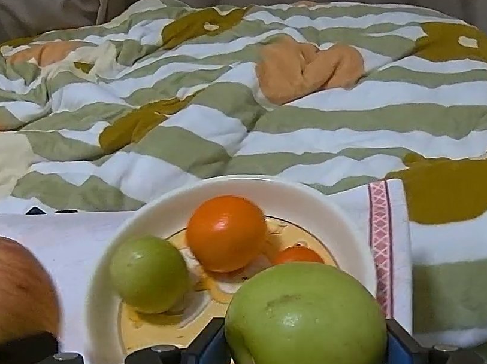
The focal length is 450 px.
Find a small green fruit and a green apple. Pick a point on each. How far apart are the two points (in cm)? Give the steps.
Small green fruit: pixel (149, 274), depth ≈ 27.4 cm
Green apple: pixel (304, 342), depth ≈ 11.0 cm
Difference across the image ≈ 9.8 cm
Depth difference = 27.4 - 11.0 = 16.4 cm
Distance = sqrt(difference across the image^2 + depth difference^2) = sqrt(9.8^2 + 16.4^2) = 19.1 cm
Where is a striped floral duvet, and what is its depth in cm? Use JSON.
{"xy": [205, 106], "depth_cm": 75.0}
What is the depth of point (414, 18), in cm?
103.1
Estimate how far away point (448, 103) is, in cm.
74.5
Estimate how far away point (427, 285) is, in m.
0.455
